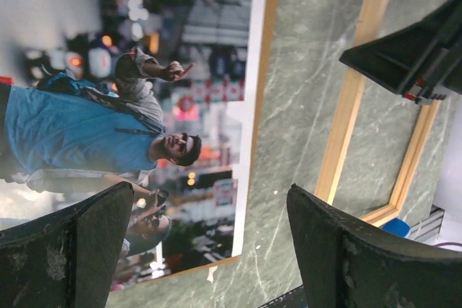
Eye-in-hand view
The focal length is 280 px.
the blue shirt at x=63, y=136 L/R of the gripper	left
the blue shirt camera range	10.3 inches
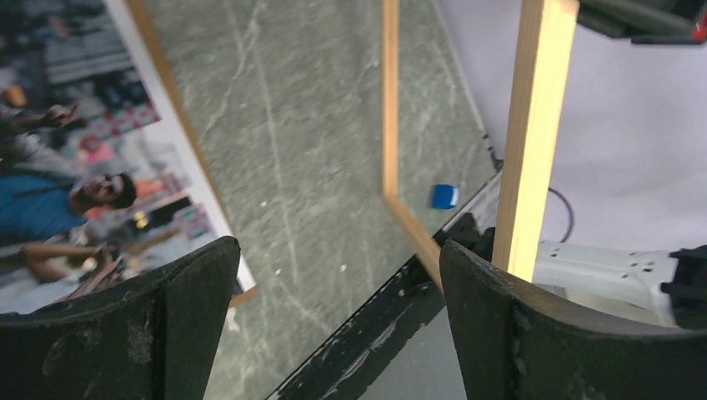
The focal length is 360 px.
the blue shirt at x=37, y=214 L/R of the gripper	left
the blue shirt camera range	13.7 inches
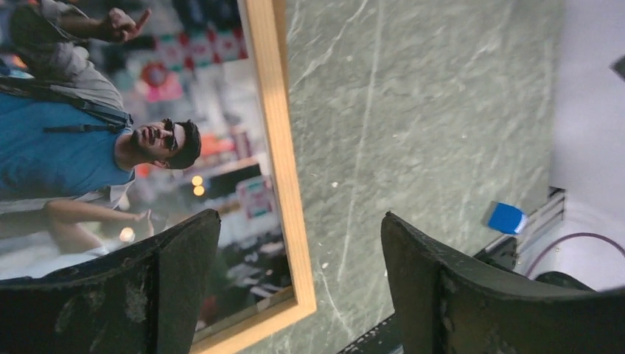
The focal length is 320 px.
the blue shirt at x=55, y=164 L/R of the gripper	left
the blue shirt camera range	8.5 inches
